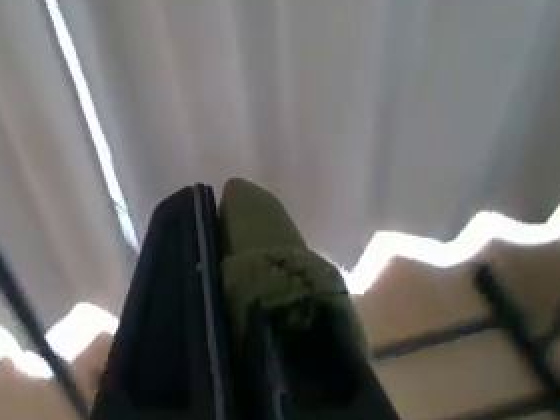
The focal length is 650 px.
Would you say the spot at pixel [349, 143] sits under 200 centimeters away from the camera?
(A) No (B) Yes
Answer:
B
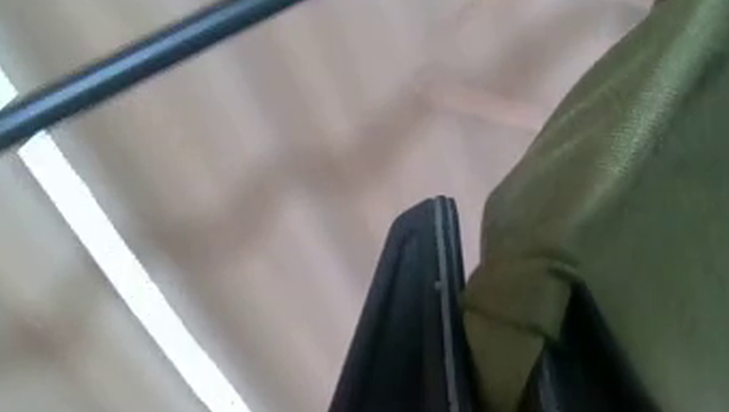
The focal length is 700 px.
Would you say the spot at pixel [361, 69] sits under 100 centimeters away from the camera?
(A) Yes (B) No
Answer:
A
